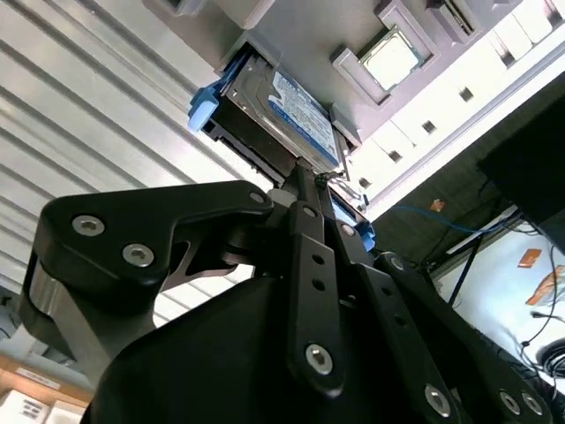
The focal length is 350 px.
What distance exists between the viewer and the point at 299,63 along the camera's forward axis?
286mm

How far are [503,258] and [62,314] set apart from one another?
4.788ft

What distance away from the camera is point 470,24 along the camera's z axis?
0.812 feet

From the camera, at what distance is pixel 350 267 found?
0.337ft

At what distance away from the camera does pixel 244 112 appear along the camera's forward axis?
162 millimetres

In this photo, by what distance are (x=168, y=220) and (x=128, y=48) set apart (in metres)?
0.269

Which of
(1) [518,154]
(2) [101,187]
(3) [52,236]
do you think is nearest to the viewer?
(3) [52,236]

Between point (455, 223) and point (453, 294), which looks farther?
point (455, 223)

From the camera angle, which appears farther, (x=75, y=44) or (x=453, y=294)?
(x=453, y=294)

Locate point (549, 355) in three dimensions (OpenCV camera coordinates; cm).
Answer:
(120.7, 65.5, 155.6)

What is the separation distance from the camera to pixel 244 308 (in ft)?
0.250

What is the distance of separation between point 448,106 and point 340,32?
11.9 cm

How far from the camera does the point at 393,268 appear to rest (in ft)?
0.370

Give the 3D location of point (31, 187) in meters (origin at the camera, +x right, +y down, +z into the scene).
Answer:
(-0.266, -0.024, 0.367)

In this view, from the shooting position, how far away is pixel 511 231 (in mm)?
1183

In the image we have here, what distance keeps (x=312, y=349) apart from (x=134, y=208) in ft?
0.172

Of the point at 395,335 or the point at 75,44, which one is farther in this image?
the point at 75,44

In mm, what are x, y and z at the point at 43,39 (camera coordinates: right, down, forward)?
(-200, -143, 290)

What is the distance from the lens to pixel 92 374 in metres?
0.067

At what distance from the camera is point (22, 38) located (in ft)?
0.952

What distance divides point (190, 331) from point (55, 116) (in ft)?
1.128

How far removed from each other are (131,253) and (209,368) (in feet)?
0.095

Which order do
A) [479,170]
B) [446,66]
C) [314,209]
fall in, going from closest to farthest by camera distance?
1. [314,209]
2. [446,66]
3. [479,170]
